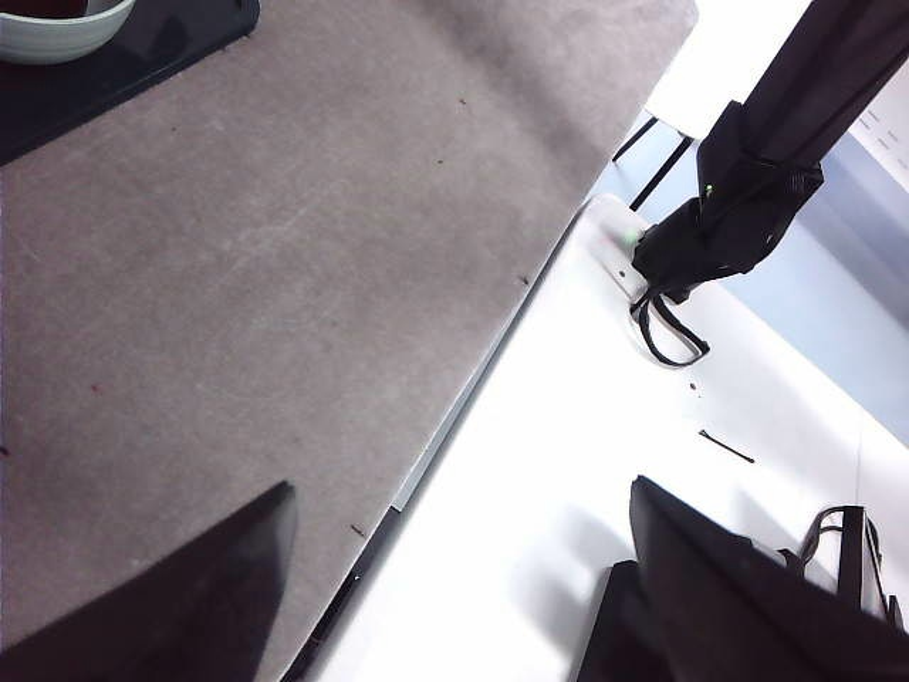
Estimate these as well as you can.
how much do i slide the jaws over and up or down so they're lined up on the bowl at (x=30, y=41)
8.0 inches to the left; 3.8 inches up
How far should the end effector advance along its axis to be level with the bowl?
8.9 inches
